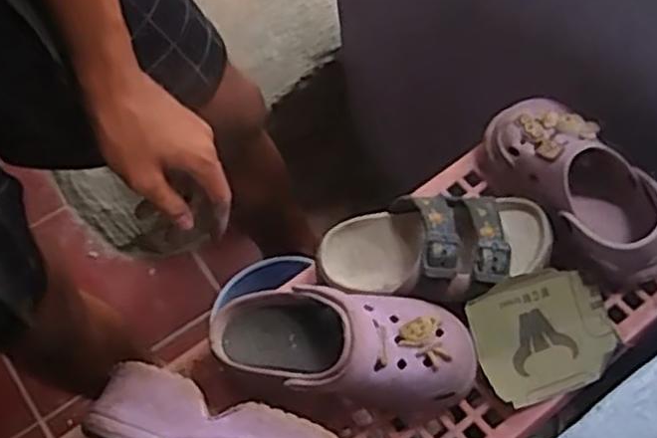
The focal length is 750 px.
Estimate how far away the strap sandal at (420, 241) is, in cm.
59.2
